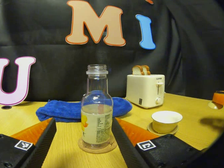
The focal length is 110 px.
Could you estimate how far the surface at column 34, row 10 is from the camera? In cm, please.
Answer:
Approximately 35cm.
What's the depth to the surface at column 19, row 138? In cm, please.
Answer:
Looks like 6cm.
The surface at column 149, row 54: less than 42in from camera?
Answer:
yep
